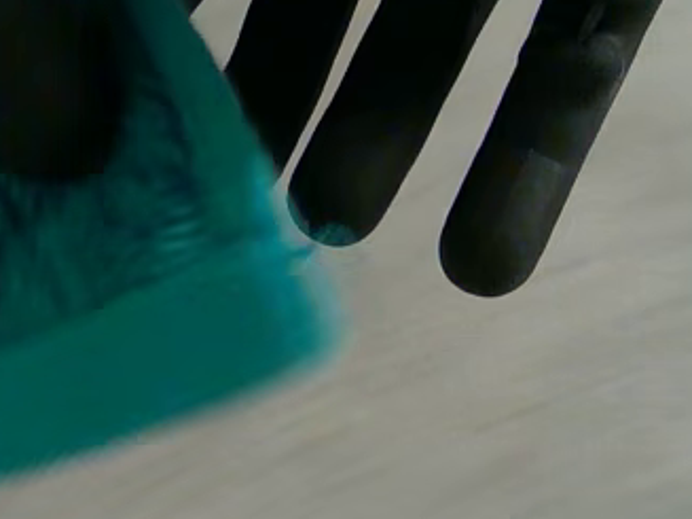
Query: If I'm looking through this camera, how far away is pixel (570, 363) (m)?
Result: about 0.621 m
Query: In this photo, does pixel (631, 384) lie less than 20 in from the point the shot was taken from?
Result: nope
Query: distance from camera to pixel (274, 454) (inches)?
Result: about 22.3 in
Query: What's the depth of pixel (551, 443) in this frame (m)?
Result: about 0.615 m
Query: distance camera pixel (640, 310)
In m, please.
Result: about 0.634 m
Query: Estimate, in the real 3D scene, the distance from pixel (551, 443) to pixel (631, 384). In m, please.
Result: about 0.074 m
